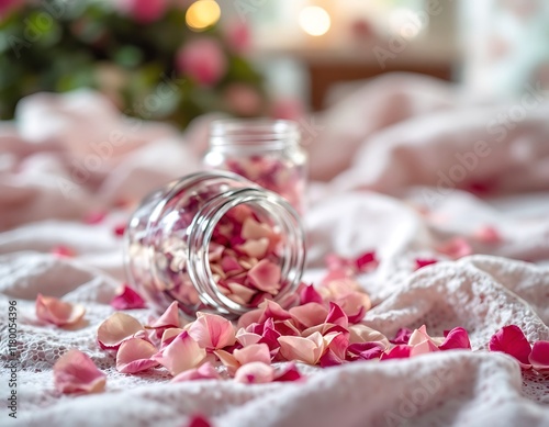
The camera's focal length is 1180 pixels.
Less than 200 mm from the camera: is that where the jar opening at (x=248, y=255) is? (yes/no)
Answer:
no
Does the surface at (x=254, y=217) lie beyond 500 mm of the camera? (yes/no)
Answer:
yes
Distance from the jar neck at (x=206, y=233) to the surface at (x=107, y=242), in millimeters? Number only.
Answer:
222
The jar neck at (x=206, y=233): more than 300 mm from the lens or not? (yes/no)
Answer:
yes
